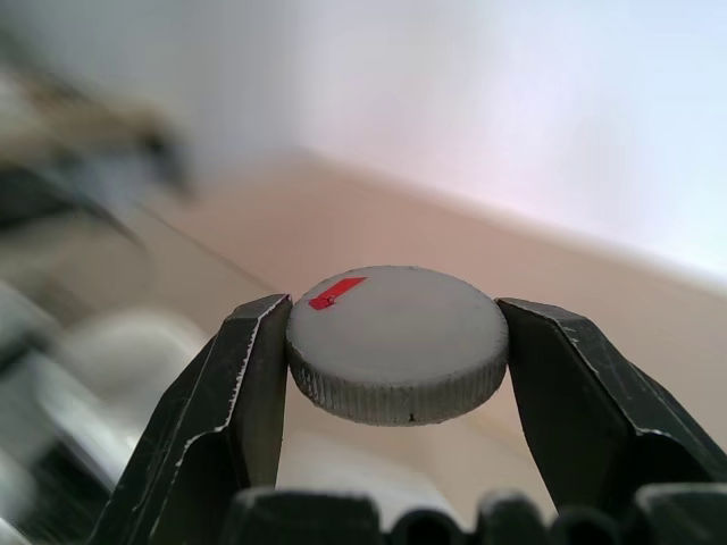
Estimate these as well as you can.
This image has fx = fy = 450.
<question>How far is the point at [183, 424] from the lid at [395, 342] in centimeters?</question>
<answer>About 4.3 centimetres, straight-line.</answer>
<question>How big is the depth gap between the point at [494, 342] and the point at [183, 424] in centimeters?</question>
<answer>About 2.7 centimetres further away.</answer>
<question>At what distance from the camera does the lid at [395, 342] appear in centimeters?</question>
<answer>9.0 centimetres, roughly.</answer>
<question>Which is farther away in this picture, the point at [474, 387] or the point at [347, 288]?</question>
<answer>The point at [347, 288], by depth.</answer>
<question>How far away does the point at [410, 293] sit from the point where this was shot in centimeters?</question>
<answer>Its depth is about 10.8 centimetres.</answer>
<question>Depth of the point at [323, 302] from the viewer in centimeters?</question>
<answer>The point at [323, 302] sits about 10.6 centimetres away.</answer>
<question>need distance the point at [494, 342] to the point at [323, 302]
Use centimeters.</question>
<answer>Straight line: 4.0 centimetres.</answer>
